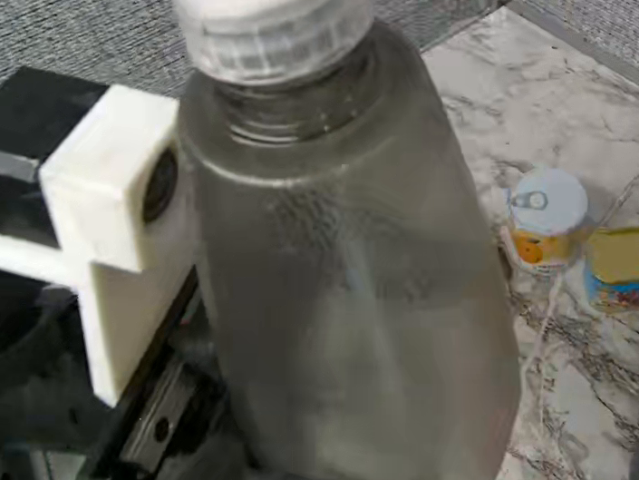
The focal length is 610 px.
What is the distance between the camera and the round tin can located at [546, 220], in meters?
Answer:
0.529 meters
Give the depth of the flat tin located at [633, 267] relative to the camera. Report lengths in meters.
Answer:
0.495 meters
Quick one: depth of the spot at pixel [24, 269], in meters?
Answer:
0.168 meters
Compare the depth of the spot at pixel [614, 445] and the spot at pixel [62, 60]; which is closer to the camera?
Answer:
the spot at pixel [614, 445]
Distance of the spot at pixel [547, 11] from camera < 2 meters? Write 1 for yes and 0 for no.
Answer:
1
